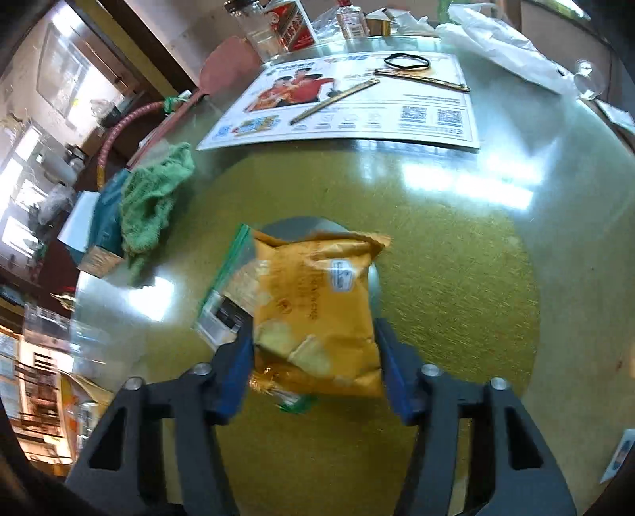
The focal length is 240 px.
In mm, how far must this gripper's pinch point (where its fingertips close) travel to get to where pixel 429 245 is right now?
85

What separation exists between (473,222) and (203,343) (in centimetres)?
21.5

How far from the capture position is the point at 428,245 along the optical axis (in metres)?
0.141

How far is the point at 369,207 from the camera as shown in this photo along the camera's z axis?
0.539ft

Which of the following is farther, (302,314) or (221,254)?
(221,254)

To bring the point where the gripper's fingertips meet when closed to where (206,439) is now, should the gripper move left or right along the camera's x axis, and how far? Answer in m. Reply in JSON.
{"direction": "left", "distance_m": 0.030}

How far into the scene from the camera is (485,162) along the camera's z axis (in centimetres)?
14.7

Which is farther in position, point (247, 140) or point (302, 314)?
point (247, 140)

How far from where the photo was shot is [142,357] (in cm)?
19.1

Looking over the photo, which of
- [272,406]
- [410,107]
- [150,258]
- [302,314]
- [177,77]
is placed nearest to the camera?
[302,314]

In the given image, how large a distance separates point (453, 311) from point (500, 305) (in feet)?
0.106

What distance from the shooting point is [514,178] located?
13.6 centimetres

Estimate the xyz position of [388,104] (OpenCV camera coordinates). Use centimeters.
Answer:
(7.1, -15.3, 19.4)

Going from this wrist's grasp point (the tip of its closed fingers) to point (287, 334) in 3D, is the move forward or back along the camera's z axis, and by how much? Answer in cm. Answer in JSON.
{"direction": "back", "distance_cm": 3.6}

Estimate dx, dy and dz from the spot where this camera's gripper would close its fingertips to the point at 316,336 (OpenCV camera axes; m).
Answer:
(-0.001, -0.007, -0.037)

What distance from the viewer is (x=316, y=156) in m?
0.198

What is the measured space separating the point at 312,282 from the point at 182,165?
0.827ft

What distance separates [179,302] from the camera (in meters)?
0.195

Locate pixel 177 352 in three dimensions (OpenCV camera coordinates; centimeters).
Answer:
(-12.0, 7.9, 17.7)

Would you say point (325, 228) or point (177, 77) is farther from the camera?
point (177, 77)

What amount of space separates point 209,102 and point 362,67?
0.293 meters

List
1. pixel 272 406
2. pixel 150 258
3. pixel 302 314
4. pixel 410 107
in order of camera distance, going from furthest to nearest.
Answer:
pixel 150 258 → pixel 410 107 → pixel 272 406 → pixel 302 314

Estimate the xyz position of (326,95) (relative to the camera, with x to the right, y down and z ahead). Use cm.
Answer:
(1.2, -18.8, 22.9)

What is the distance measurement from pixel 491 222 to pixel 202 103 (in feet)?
1.687

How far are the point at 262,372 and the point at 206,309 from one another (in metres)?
0.069

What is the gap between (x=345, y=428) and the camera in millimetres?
117

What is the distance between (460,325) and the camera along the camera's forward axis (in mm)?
118
